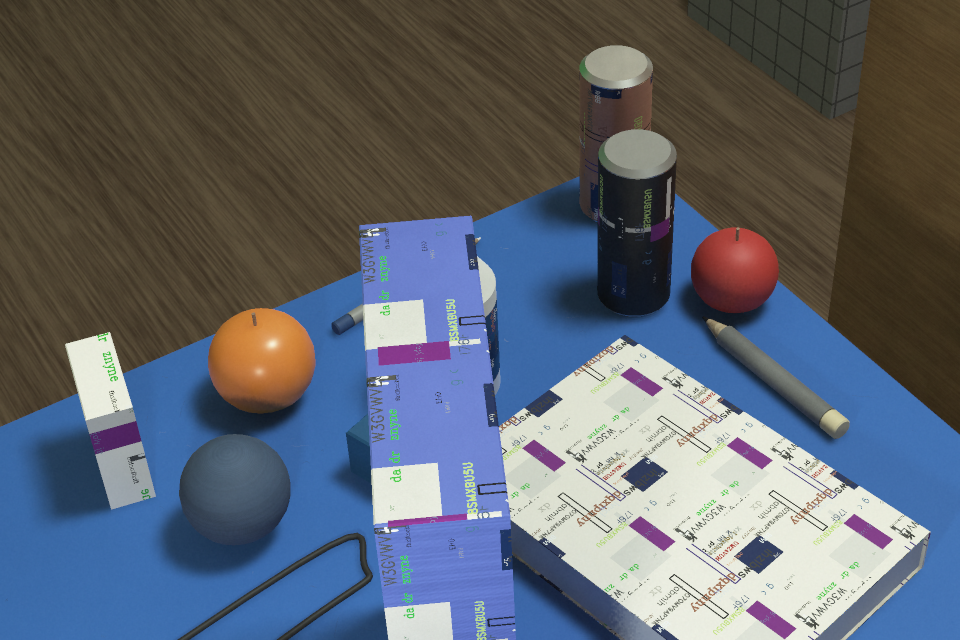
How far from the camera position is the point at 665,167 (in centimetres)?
113.3

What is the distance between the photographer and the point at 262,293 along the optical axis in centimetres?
238.5

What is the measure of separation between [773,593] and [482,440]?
1.091ft

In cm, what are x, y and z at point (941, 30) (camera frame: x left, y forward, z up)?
(-37.4, 137.1, 23.5)

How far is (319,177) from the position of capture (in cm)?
257.5

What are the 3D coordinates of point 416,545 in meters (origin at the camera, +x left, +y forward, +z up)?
(0.026, 0.704, -0.094)

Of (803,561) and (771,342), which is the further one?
(771,342)

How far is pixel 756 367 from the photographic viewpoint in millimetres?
1160

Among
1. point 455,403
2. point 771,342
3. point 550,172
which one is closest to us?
point 455,403

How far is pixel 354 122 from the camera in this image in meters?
2.67

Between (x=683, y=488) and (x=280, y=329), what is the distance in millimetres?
289

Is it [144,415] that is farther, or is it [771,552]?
[144,415]

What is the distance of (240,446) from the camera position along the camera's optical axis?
3.436ft

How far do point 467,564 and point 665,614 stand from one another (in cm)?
29.8

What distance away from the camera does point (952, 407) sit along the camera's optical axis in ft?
5.13

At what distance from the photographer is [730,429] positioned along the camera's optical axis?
3.568 ft

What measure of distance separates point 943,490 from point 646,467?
19.5cm

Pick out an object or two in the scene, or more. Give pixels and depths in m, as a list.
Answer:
- book [692,512]: 1.038 m
